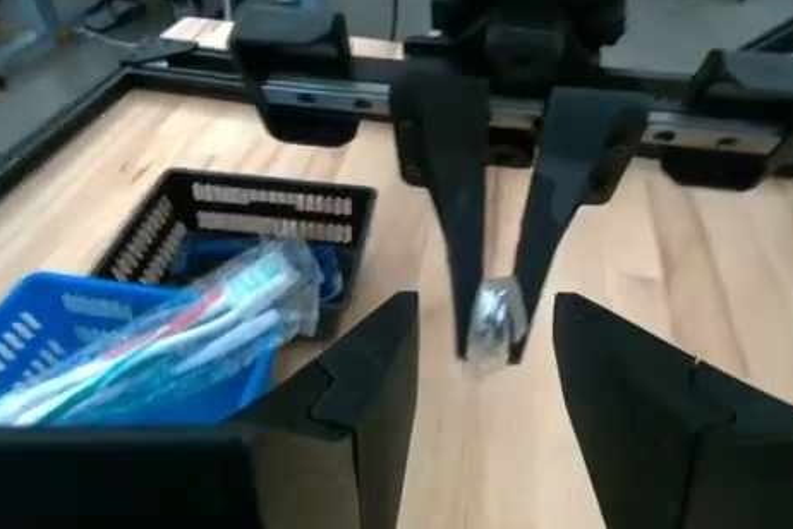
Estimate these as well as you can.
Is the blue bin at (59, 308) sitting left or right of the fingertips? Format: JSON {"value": "left"}
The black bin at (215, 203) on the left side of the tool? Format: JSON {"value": true}
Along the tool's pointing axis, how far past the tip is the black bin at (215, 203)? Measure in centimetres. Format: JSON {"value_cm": 29.0}
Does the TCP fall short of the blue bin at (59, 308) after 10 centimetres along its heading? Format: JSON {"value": true}
